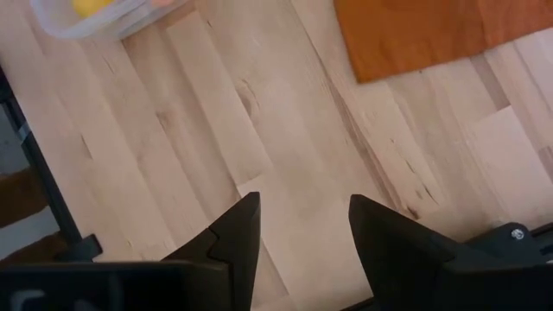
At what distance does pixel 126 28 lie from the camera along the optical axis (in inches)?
11.73

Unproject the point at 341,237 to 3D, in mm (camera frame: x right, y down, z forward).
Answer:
(71, 82, 292)

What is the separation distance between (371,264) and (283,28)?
26.3 centimetres

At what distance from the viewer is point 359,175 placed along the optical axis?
0.287 meters

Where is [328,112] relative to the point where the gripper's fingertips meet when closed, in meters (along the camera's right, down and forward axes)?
(0.046, -0.065, 0.179)

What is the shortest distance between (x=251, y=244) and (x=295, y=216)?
8.65 inches

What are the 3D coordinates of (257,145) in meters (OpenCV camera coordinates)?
(-0.018, -0.014, 0.298)

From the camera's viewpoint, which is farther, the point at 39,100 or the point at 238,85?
the point at 39,100

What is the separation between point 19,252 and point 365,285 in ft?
1.343

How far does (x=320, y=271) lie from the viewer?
29.6 cm

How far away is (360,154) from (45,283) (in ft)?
0.911

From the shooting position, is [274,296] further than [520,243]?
Yes

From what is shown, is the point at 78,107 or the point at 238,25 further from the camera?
the point at 78,107

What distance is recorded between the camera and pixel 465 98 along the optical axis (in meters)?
0.271

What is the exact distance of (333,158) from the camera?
0.289 m

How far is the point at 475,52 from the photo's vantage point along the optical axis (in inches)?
10.32

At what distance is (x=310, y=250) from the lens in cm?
29.6

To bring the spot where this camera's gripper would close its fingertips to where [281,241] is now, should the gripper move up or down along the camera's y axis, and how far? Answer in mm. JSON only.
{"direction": "down", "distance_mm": 70}

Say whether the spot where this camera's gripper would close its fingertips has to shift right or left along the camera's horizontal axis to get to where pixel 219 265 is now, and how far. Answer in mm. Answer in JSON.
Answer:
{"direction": "left", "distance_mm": 21}

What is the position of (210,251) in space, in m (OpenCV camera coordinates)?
(-0.014, 0.021, 0.062)

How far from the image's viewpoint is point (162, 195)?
313 mm

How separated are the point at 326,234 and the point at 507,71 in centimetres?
23.7

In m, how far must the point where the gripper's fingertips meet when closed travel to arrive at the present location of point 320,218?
0.194

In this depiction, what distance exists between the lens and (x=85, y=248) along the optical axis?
1.057 ft

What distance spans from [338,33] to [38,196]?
39.1 cm
